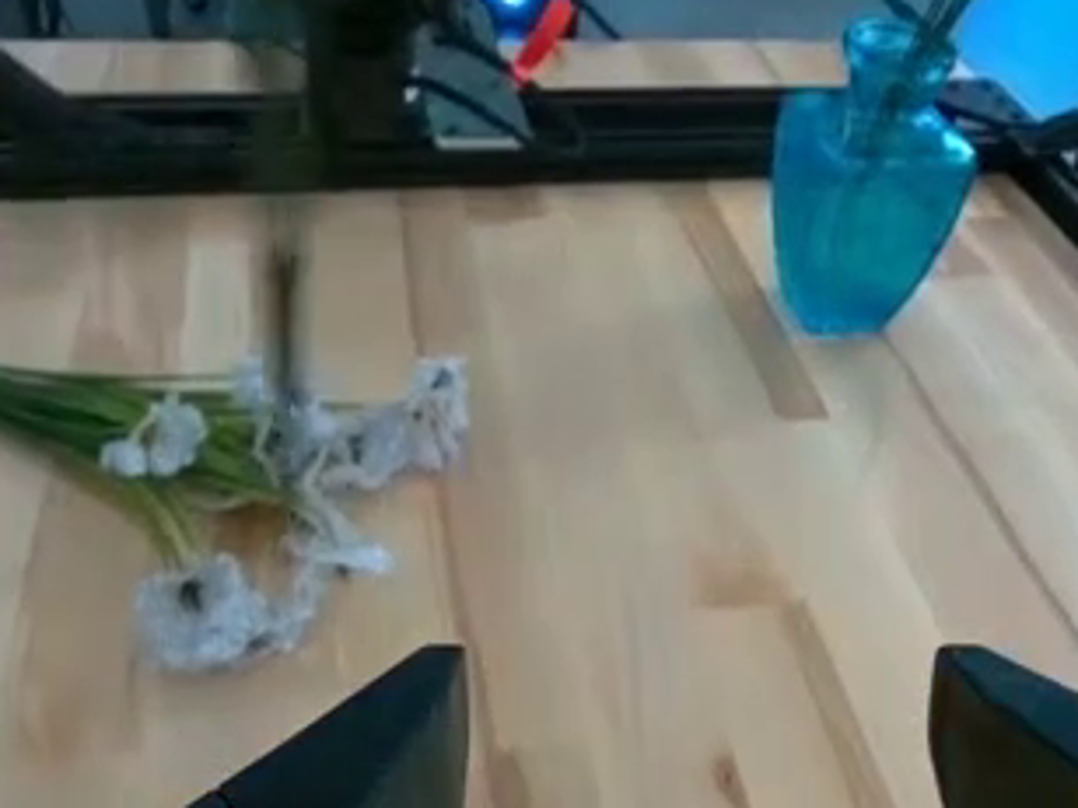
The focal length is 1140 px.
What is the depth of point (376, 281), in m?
0.523
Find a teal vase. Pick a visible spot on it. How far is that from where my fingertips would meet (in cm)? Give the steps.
Where the fingertips would meet: at (730, 702), depth ~ 10.9 cm
Teal vase: at (873, 155), depth ~ 46.4 cm
Ahead = object depth - fingertip depth = 46.4 - 10.9 = 35.5 cm
Right of the fingertips ~ 9.3 cm
Down from the fingertips ~ -16.3 cm
Total distance = sqrt(ahead**2 + right**2 + down**2) = sqrt(35.5**2 + 9.3**2 + (-16.3)**2) = 40.2 cm
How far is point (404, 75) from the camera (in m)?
0.560
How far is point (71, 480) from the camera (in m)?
0.412
